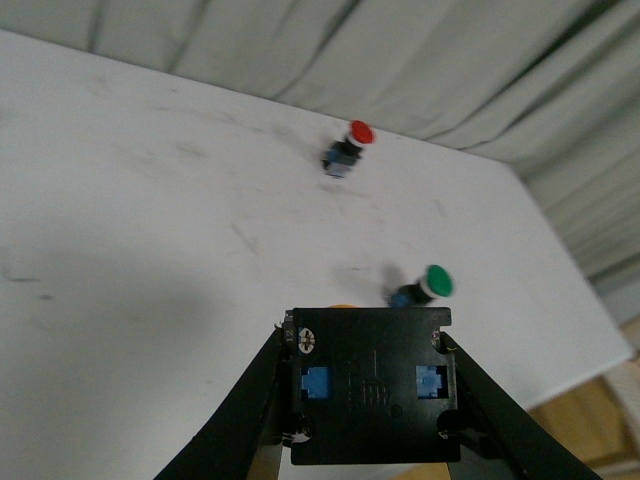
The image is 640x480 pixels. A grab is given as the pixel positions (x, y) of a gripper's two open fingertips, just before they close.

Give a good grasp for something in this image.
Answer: [[329, 134], [370, 158]]

